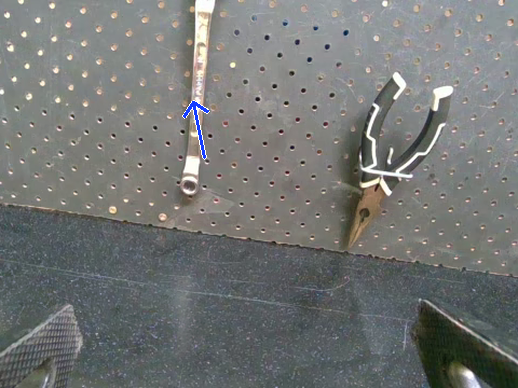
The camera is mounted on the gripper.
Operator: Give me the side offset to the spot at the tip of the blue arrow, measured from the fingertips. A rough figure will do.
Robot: 56 mm to the left
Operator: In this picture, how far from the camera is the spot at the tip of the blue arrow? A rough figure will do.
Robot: ~310 mm
